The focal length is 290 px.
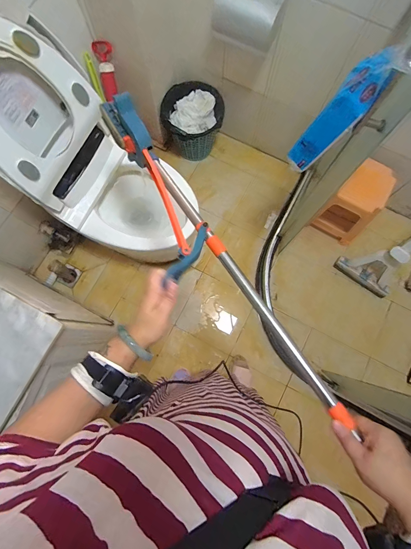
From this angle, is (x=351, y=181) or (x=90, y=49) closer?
(x=90, y=49)

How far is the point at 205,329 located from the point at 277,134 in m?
0.999

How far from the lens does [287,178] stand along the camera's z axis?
146.4 centimetres

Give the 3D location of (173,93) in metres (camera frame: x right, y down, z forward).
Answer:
(-0.148, -0.851, 1.364)

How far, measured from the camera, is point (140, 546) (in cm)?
22.4

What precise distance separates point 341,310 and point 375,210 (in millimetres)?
496

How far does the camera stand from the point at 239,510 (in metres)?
0.280

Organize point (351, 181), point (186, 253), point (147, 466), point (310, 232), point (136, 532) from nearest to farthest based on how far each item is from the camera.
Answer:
point (136, 532), point (147, 466), point (186, 253), point (351, 181), point (310, 232)

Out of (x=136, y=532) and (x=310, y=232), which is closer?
(x=136, y=532)

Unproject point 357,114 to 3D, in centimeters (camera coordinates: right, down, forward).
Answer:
(29.8, -31.3, 56.8)

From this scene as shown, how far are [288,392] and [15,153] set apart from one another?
139.4 cm

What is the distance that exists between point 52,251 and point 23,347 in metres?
0.913

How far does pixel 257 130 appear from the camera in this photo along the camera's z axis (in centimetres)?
142.5

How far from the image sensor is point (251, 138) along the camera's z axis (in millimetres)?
1472

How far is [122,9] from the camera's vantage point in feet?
3.319

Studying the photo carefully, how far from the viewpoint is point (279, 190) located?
148.3cm

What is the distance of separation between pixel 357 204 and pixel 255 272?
0.547m

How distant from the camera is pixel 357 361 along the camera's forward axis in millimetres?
1433

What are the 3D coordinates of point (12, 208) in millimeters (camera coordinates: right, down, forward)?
(-761, -259, 1145)

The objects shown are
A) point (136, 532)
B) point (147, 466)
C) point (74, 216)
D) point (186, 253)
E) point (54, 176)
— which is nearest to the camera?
point (136, 532)

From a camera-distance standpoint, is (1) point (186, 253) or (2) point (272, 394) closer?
(1) point (186, 253)

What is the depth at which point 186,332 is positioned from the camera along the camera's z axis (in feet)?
4.692

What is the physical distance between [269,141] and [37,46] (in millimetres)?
1015
